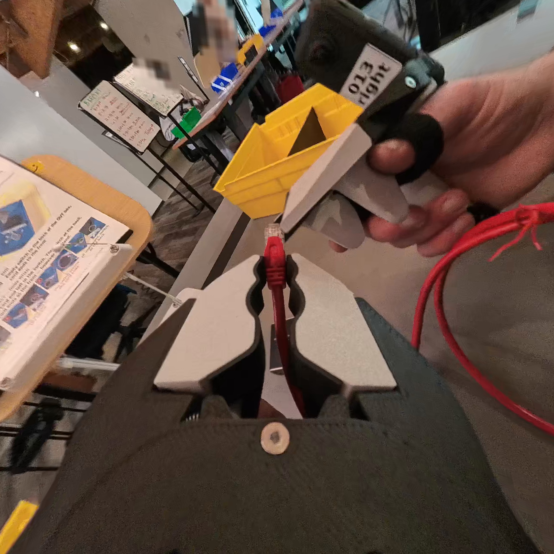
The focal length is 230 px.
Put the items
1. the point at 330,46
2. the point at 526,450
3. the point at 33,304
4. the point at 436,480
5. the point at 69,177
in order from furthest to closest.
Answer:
1. the point at 69,177
2. the point at 33,304
3. the point at 330,46
4. the point at 526,450
5. the point at 436,480

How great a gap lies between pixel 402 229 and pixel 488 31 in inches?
19.96

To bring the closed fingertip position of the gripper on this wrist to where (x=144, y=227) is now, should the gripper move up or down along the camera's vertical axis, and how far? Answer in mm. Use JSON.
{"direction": "up", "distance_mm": 63}

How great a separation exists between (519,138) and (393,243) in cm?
8.9

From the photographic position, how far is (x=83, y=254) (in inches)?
12.49

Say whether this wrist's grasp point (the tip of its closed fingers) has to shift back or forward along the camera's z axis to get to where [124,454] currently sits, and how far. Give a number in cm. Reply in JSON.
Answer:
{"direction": "back", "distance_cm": 9.3}

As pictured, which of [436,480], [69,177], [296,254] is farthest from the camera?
[69,177]

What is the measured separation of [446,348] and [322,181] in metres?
0.176

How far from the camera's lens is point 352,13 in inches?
6.18

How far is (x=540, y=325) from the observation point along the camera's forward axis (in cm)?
16.7

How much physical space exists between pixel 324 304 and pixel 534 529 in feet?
0.593

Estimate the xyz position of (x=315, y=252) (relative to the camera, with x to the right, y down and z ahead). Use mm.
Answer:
(56, -36, 343)

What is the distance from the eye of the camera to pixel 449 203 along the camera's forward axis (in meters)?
0.148

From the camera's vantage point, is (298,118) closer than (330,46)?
No

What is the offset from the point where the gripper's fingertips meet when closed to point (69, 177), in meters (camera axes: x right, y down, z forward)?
(-0.316, -0.142, 0.212)

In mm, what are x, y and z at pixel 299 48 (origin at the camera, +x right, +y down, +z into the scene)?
(17, -172, 175)

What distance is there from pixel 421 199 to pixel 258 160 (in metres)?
0.446

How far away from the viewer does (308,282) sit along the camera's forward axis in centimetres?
10.2

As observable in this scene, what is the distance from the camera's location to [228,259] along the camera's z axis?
0.483m

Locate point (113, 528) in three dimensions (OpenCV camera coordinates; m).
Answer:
(-0.027, 0.041, 0.038)

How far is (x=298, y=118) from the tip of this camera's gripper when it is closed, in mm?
458

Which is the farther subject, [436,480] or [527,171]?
[527,171]

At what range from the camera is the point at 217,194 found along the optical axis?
9.940ft

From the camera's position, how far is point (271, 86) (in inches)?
115.39

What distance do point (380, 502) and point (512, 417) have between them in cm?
18.4

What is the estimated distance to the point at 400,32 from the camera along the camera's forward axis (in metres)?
2.373

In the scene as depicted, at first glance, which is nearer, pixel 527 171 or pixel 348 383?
pixel 348 383
